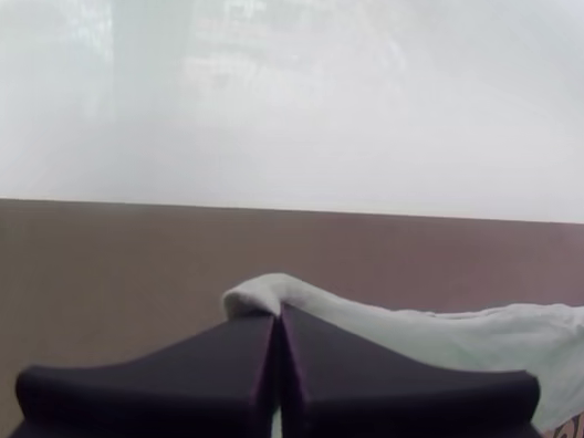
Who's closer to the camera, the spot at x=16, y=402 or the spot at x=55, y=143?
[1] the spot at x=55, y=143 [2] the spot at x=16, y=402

2

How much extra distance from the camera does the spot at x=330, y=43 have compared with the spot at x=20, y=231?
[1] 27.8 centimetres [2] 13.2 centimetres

2

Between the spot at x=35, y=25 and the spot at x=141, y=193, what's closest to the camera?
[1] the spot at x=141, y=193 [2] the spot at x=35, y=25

2

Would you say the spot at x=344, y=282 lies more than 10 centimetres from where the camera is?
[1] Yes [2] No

1

